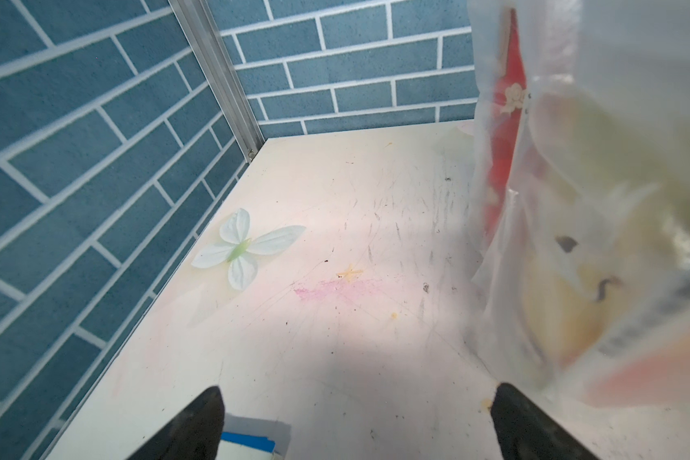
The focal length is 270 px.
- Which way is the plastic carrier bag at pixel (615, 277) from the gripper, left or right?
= right
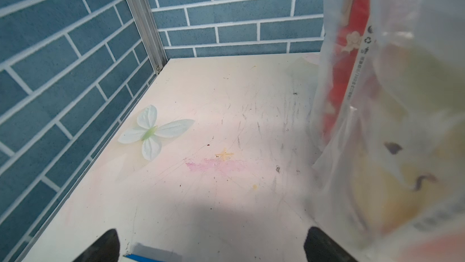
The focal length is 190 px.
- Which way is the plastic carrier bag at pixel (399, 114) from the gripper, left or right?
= right
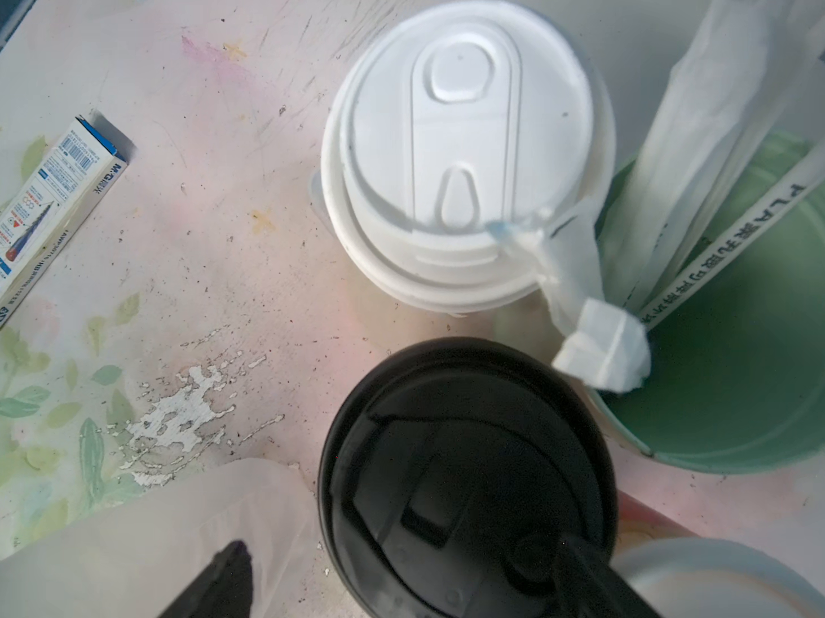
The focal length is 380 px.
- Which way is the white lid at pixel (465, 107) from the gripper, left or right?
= right
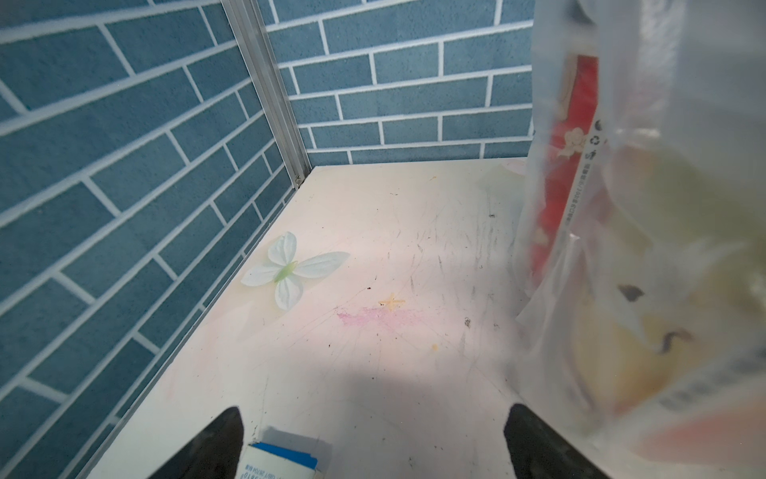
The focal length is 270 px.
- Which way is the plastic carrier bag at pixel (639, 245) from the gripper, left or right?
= right
